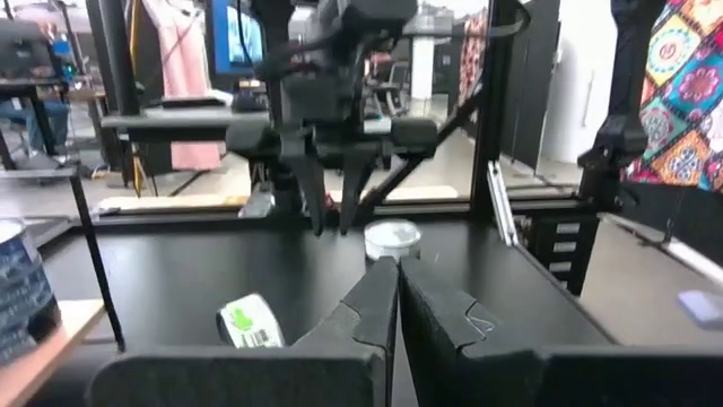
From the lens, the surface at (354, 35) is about 281 mm away.
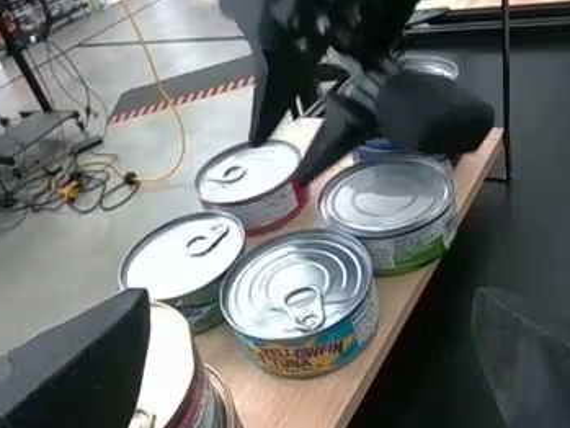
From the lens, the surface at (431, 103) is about 240 mm away.
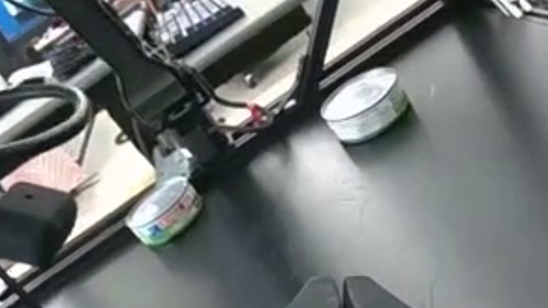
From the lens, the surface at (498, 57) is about 595 mm away.
